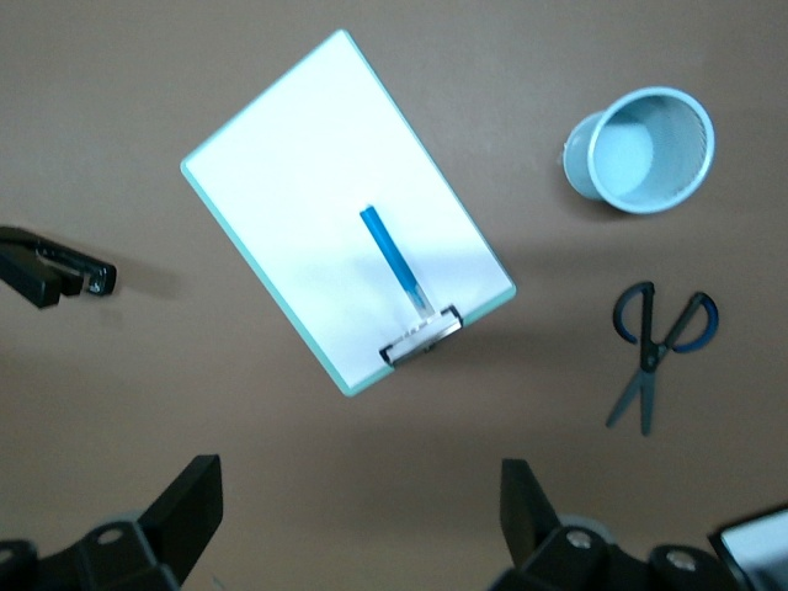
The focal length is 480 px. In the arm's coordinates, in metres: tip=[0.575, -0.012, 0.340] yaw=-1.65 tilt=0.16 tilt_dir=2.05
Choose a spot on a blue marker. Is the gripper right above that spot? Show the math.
Blue marker: pixel (406, 277)
Where the gripper would land: (427, 290)
Error right in the picture ~ -0.019 m
Error up in the picture ~ 0.016 m
Picture right, in the arm's axes = (cos(yaw), sin(yaw)) = (cos(-1.65), sin(-1.65)) = (-0.079, -0.997)
Picture up, in the arm's axes = (-sin(yaw), cos(yaw)) = (0.997, -0.079)
Move = error right * picture right + error up * picture up = -0.019 * (-0.079, -0.997) + 0.016 * (0.997, -0.079) = (0.017, 0.018) m
Goal = tip + move = (0.575, -0.012) + (0.017, 0.018) = (0.592, 0.006) m
Length of the move = sqrt(0.017**2 + 0.018**2) = 0.025 m
Lined up (within 0.02 m)? 0.025 >= 0.02, so no
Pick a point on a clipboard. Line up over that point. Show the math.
Clipboard: pixel (321, 148)
Where the gripper would land: (427, 290)
Error right in the picture ~ -0.106 m
Error up in the picture ~ 0.144 m
Picture right, in the arm's axes = (cos(yaw), sin(yaw)) = (cos(-1.65), sin(-1.65)) = (-0.079, -0.997)
Picture up, in the arm's axes = (-sin(yaw), cos(yaw)) = (0.997, -0.079)
Move = error right * picture right + error up * picture up = -0.106 * (-0.079, -0.997) + 0.144 * (0.997, -0.079) = (0.152, 0.094) m
Goal = tip + move = (0.575, -0.012) + (0.152, 0.094) = (0.727, 0.082) m
Length of the move = sqrt(0.152**2 + 0.094**2) = 0.179 m
Lined up already (within 0.02 m)? 0.179 >= 0.02, so no
